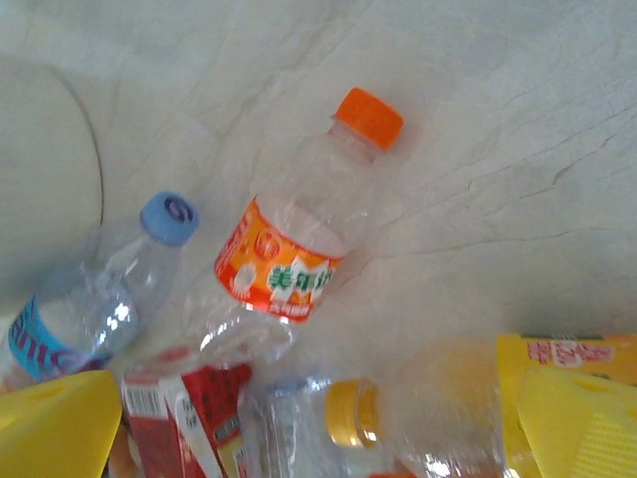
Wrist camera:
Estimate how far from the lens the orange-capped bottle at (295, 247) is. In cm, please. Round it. Around 18 centimetres
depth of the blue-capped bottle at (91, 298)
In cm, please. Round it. Around 26 centimetres
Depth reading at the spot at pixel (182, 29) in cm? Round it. Around 26 centimetres
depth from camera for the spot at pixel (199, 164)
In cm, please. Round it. Around 27 centimetres
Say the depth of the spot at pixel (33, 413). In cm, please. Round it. Around 7 centimetres
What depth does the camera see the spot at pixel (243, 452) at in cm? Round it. Around 23 centimetres
